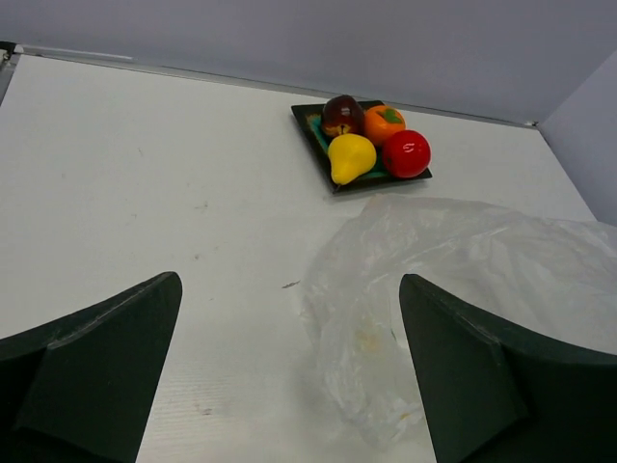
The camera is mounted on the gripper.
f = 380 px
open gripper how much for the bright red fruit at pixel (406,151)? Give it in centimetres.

7.5

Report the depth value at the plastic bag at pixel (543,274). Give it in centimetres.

67.6

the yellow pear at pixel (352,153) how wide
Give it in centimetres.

7.4

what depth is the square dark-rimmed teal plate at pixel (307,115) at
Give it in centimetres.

66.1

